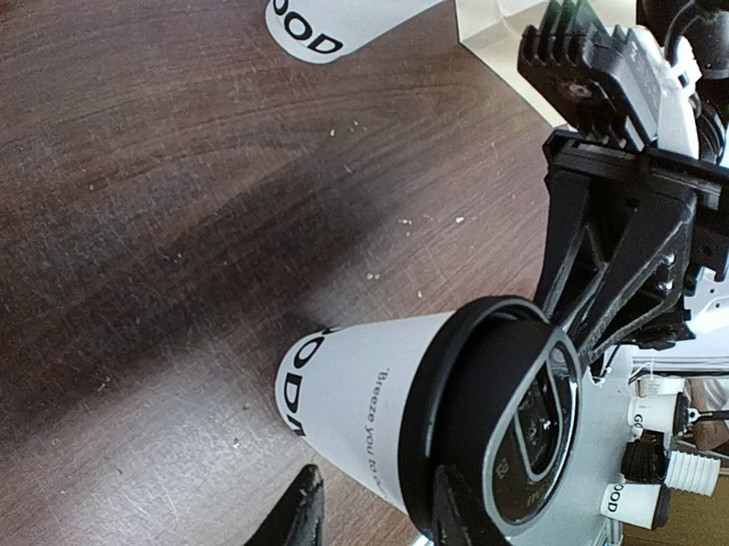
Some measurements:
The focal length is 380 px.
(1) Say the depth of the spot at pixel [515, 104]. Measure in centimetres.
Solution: 38.6 cm.
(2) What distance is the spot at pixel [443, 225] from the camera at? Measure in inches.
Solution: 11.0 in.
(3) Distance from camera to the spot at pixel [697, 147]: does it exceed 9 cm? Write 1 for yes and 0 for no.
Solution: 1
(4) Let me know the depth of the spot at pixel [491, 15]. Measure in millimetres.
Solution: 294 mm.
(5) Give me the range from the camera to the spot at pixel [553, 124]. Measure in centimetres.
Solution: 45.2 cm.
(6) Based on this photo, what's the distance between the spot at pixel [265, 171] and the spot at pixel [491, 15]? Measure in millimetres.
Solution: 280 mm.
